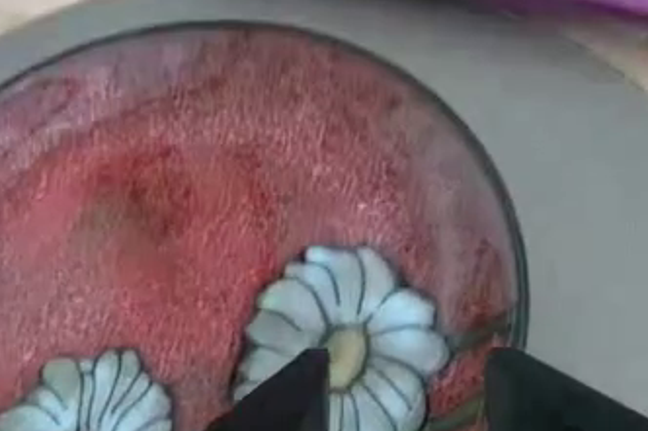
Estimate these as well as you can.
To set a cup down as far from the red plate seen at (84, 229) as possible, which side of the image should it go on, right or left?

right

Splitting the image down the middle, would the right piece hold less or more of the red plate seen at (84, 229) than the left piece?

less

